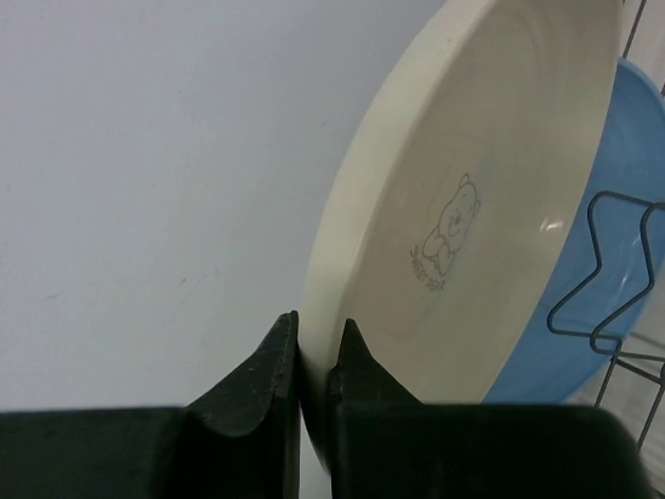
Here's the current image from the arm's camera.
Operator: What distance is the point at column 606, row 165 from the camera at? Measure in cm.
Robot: About 25.1 cm.
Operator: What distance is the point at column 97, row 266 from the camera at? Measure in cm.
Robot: About 32.6 cm.
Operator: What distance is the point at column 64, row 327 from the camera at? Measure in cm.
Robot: About 32.6 cm.
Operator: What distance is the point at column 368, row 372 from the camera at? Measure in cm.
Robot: About 9.4 cm.
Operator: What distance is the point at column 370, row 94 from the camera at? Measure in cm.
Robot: About 39.9 cm.
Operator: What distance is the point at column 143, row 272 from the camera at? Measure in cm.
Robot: About 34.3 cm.
